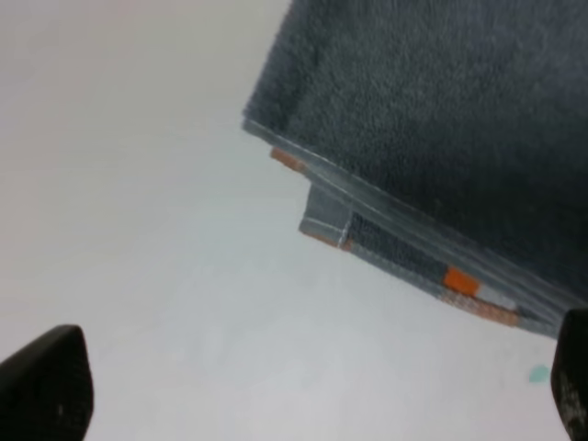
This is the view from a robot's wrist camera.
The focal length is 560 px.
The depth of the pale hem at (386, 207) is 7.1 inches.
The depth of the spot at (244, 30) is 9.1 inches.
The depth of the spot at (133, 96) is 10.0 inches.
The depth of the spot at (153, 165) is 9.9 inches.
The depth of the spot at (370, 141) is 7.0 inches.
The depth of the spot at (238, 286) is 9.5 inches.
